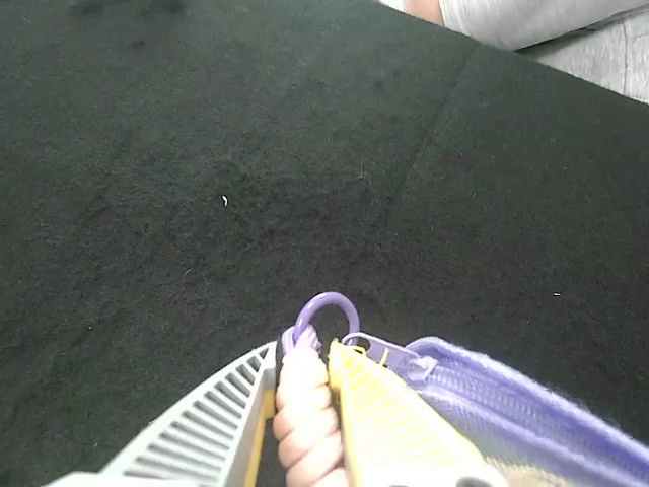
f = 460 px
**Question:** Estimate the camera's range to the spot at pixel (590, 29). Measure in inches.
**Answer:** 18.8 inches

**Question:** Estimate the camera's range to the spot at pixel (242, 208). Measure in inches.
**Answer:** 11.1 inches

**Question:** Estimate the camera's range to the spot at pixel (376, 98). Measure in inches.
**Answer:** 13.2 inches

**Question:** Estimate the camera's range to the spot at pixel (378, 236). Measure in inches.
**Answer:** 11.1 inches

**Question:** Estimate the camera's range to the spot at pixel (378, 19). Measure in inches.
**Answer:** 14.9 inches

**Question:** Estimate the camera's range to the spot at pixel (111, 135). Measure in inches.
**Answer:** 11.8 inches

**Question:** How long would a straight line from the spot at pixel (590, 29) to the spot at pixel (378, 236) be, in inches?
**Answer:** 15.1 inches

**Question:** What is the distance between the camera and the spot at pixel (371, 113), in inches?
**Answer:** 13.0 inches

